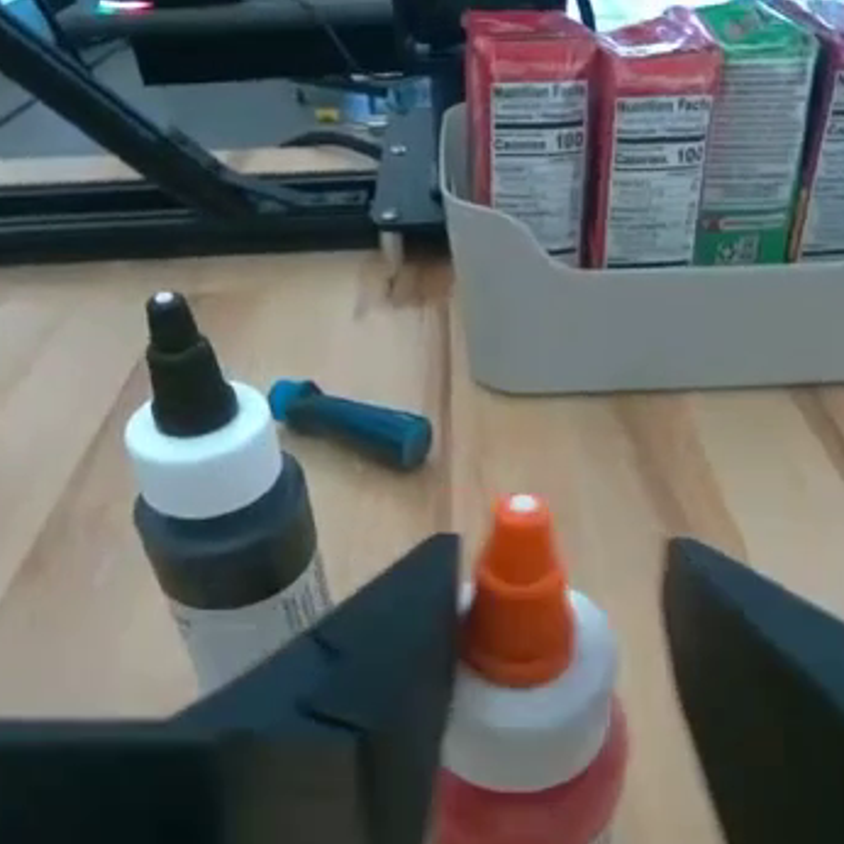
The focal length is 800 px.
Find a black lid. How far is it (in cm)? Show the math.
Position in the image: (193, 398)
Edge pixels: (184, 299), (197, 435)
Apparent size = sqrt((197 - 184)**2 + (435 - 299)**2) = 137 px
Physical size ~ 2.5 cm
Depth = focal length * physical size / apparent size = 800 * 2.5 / 137 = 14.6 cm
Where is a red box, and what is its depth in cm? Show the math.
Position in the image: (528, 47)
Edge pixels: (469, 137), (589, 137)
Apparent size = 589 - 469 = 120 px
Physical size ~ 4.4 cm
Depth = focal length * physical size / apparent size = 800 * 4.4 / 120 = 29.3 cm
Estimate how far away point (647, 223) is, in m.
0.299
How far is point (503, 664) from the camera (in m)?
0.098
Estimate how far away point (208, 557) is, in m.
0.154
